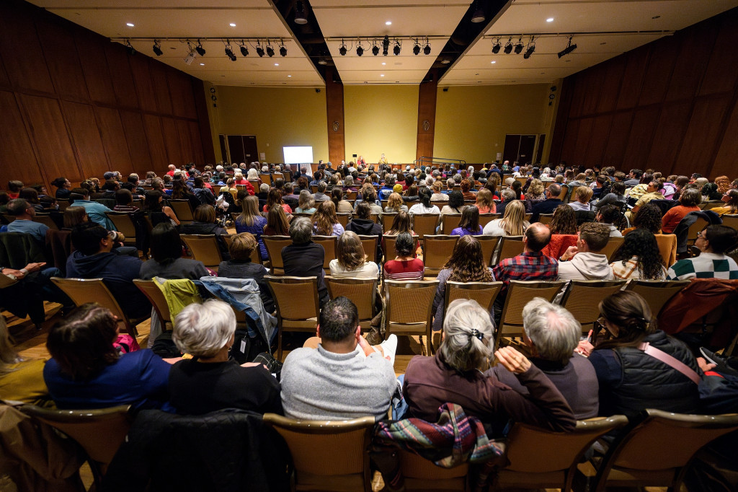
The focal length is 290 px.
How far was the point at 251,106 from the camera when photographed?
14820mm

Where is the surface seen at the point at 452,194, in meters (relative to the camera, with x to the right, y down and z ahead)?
(1.29, -0.79, 4.43)

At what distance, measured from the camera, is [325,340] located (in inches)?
52.7

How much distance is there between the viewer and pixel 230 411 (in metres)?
1.13

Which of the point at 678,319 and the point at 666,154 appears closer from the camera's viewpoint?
the point at 678,319

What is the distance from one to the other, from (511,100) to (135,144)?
1650 centimetres

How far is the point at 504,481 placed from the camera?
1361mm

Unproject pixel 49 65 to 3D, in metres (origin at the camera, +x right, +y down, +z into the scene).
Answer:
(-7.99, -4.51, 7.20)

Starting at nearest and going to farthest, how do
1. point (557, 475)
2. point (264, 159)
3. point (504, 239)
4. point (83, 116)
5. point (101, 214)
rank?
point (557, 475), point (504, 239), point (101, 214), point (83, 116), point (264, 159)

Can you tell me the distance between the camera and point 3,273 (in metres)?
2.68

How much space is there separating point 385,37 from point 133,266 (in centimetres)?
813

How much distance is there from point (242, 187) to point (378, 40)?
18.6ft

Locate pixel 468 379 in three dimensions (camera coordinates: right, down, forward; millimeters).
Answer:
(418, 564, 1215)

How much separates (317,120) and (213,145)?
210 inches

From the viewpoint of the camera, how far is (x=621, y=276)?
2.48 metres

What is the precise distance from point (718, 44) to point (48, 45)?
54.1 ft

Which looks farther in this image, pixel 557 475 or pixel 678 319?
pixel 678 319

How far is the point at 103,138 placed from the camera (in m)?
8.87

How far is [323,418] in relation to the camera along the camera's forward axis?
4.06 feet

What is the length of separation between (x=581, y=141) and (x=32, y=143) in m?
18.3

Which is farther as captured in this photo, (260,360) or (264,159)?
(264,159)

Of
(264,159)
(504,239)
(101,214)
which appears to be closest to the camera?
(504,239)

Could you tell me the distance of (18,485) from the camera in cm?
129
